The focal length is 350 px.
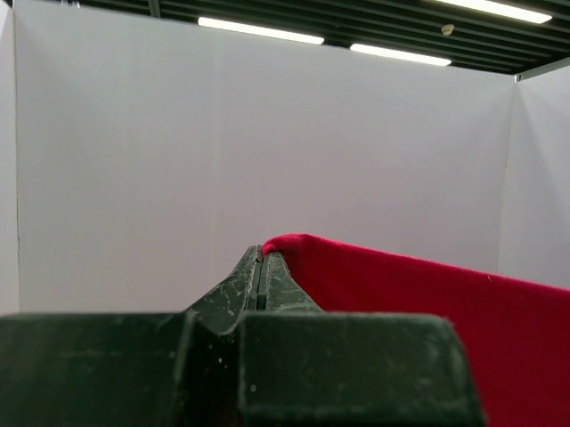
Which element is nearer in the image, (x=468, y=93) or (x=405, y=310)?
(x=405, y=310)

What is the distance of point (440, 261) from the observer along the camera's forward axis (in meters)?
0.97

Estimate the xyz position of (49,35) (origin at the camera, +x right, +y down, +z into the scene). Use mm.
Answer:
(-442, -352, 668)

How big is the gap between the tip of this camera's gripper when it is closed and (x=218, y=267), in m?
0.68

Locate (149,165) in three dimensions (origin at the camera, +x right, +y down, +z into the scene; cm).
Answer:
(-27.4, -10.9, 74.1)

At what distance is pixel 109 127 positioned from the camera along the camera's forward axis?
713 mm

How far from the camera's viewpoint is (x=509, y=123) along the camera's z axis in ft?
3.21

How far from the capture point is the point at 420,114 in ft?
2.96

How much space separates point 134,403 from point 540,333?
0.18m

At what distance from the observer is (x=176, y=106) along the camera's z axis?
0.74 metres

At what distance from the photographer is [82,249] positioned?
2.363 ft

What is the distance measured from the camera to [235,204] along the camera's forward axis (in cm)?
80.1

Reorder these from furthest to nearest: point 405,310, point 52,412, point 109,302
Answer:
point 109,302, point 405,310, point 52,412

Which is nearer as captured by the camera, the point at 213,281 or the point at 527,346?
the point at 527,346

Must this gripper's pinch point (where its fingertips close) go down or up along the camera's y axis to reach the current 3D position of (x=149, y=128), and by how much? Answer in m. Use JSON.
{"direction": "up", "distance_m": 0.203}

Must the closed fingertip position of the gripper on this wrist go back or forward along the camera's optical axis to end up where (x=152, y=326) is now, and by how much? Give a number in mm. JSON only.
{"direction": "back", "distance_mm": 115}

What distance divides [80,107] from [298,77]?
0.47m

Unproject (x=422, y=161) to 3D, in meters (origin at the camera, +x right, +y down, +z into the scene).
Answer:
(0.381, -0.146, 0.919)

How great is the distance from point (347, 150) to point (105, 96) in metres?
0.55

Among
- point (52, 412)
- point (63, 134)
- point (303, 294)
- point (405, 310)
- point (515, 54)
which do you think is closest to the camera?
point (52, 412)

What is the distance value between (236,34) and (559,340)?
2.596 feet

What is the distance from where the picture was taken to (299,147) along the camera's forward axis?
82.7cm

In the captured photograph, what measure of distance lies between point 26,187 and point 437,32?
350.2 centimetres

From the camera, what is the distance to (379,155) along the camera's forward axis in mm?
885

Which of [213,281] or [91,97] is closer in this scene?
[91,97]

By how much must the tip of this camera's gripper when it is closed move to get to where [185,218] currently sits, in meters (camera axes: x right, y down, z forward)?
(-0.200, -0.013, 0.625)

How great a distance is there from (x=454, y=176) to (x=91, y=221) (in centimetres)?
90.7
